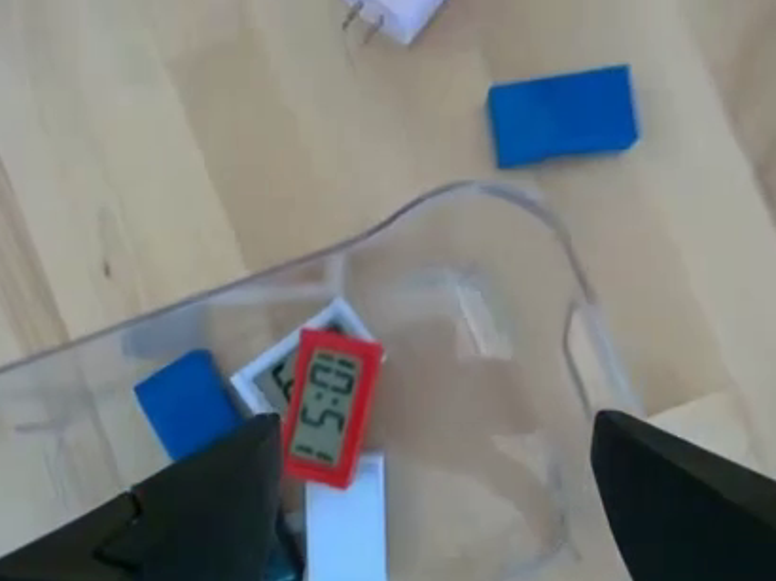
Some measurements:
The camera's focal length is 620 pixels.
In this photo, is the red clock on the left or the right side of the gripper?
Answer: Left
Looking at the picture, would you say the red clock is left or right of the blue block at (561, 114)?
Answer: Left
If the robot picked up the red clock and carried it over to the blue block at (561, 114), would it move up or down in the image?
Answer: Up
